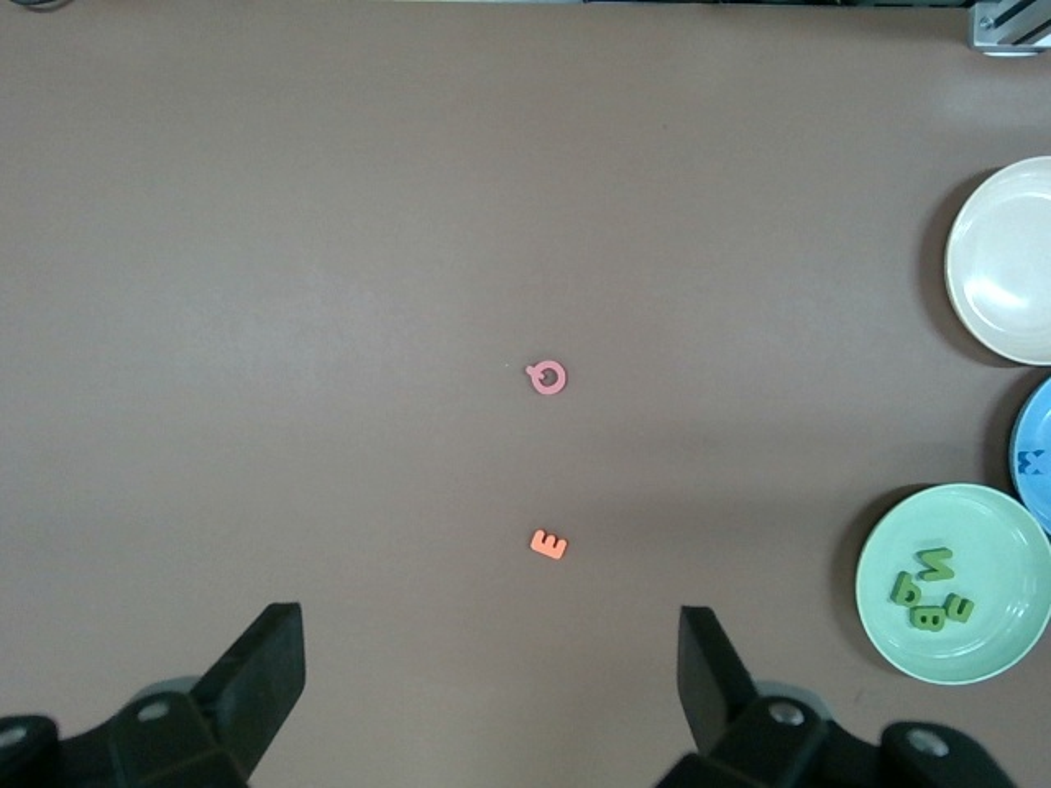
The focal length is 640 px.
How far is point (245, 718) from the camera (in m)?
0.121
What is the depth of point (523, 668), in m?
0.636
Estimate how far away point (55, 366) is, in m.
0.611
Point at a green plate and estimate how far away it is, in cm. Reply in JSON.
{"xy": [997, 565], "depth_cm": 63.8}
